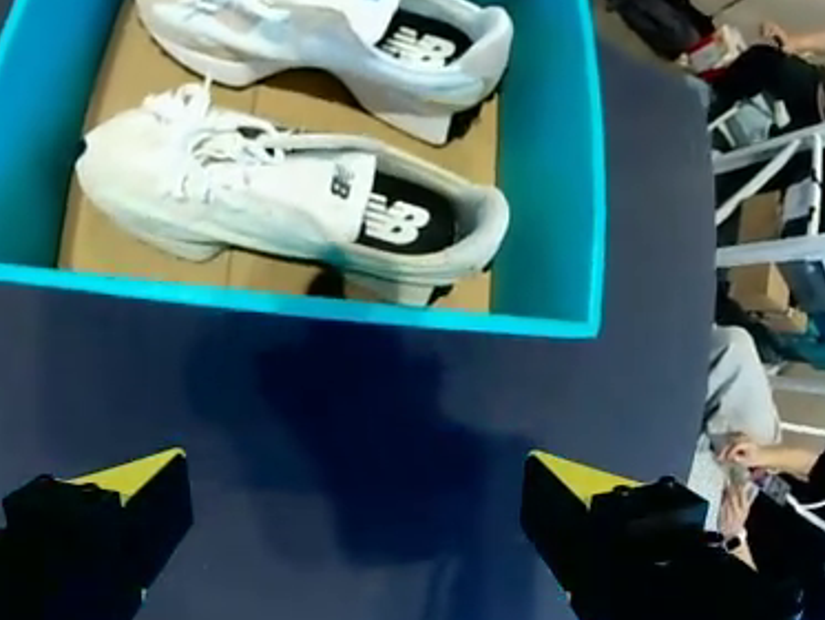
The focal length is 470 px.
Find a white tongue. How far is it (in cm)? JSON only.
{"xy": [330, 182], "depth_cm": 25.2}
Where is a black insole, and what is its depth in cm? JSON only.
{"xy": [408, 220], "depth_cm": 31.7}
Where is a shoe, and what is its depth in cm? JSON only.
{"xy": [242, 16], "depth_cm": 26.4}
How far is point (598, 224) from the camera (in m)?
0.247
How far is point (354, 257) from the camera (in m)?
0.265
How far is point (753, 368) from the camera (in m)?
0.744
